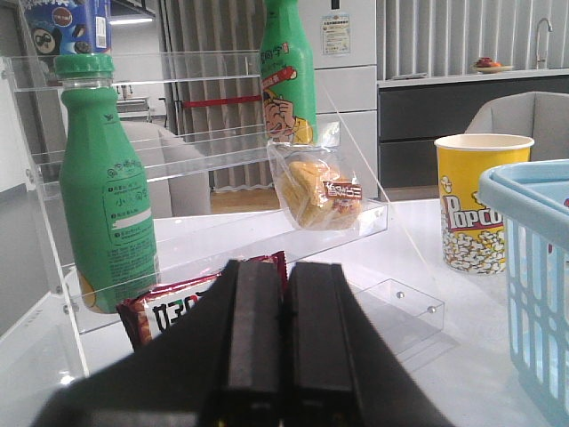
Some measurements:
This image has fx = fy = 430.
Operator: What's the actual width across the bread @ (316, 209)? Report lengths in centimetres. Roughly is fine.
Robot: 9
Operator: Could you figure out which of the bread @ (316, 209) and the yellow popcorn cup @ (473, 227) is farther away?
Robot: yellow popcorn cup
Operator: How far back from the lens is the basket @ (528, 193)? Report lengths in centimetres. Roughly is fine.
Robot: 31
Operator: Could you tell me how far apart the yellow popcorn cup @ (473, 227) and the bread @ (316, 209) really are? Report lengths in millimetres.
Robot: 250
